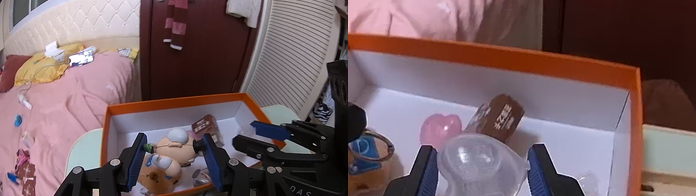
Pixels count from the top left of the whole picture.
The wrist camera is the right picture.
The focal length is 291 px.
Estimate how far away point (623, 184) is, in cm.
13.7
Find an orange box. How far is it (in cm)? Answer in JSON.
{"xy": [635, 135], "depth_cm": 13.8}
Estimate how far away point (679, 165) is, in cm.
17.7
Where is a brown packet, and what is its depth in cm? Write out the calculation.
Location: (495, 119)
Endpoints: (478, 108), (513, 132)
Size in pixels = sqrt((513 - 478)**2 + (132 - 108)**2) = 42 px
True size ~ 2.9 cm
Distance from the camera = focal length * true size / size in pixels = 291 * 2.9 / 42 = 20.1 cm
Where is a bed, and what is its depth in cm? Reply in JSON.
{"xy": [397, 2], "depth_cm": 57.3}
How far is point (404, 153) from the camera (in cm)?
21.9
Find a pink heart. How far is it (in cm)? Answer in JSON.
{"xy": [440, 127], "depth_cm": 20.7}
